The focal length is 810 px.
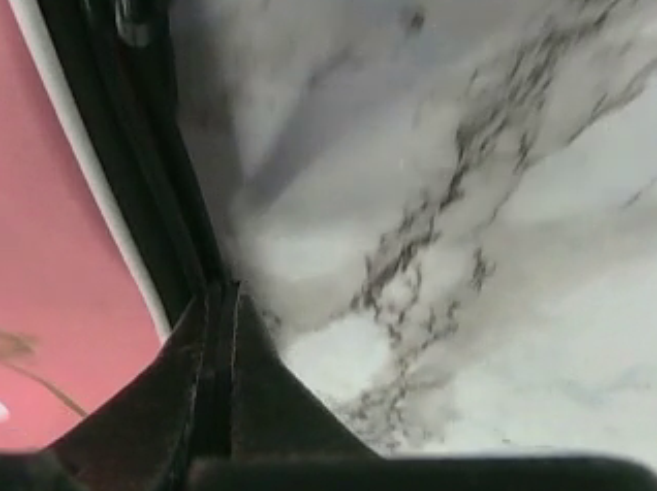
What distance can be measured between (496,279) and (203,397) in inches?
3.15

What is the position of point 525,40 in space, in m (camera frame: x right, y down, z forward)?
(0.027, -0.029, 0.114)

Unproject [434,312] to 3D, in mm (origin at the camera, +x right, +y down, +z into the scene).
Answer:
(22, 14, 173)

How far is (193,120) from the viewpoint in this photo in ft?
0.458

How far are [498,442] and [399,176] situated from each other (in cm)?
10.2

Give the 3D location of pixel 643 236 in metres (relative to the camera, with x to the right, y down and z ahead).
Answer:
(0.053, -0.002, 0.142)

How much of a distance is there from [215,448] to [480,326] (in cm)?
10.0

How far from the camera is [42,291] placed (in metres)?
0.146

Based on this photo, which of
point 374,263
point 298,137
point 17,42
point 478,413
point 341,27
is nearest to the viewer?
point 17,42

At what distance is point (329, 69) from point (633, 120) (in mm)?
45

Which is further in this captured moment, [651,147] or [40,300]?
[40,300]

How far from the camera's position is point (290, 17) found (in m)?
0.118

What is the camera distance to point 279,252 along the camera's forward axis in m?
0.166

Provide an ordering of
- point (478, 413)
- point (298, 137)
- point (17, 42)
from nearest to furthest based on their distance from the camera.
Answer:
point (17, 42) < point (298, 137) < point (478, 413)

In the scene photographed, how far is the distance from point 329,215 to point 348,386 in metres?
0.068

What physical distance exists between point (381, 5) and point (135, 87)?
0.036 m

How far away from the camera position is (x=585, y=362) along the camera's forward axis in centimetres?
17.6

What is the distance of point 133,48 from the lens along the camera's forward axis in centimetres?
10.6

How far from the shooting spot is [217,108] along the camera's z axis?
136 mm

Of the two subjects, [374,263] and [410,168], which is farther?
[374,263]

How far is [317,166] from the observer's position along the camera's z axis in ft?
0.470

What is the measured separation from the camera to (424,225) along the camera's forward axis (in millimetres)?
150
